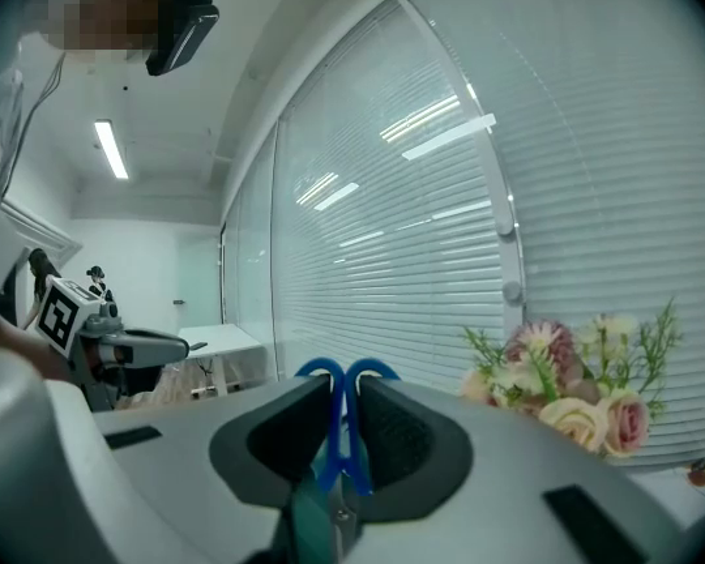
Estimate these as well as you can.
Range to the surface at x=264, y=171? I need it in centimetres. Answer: Approximately 129 centimetres.
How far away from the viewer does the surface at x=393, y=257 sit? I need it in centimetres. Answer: Approximately 50 centimetres.
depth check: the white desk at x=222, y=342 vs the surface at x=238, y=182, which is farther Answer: The surface at x=238, y=182.
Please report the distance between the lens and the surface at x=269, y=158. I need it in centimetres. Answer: Approximately 121 centimetres.
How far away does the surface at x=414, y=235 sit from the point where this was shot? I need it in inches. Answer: Approximately 18 inches.
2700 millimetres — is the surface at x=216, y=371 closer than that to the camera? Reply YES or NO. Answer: YES.
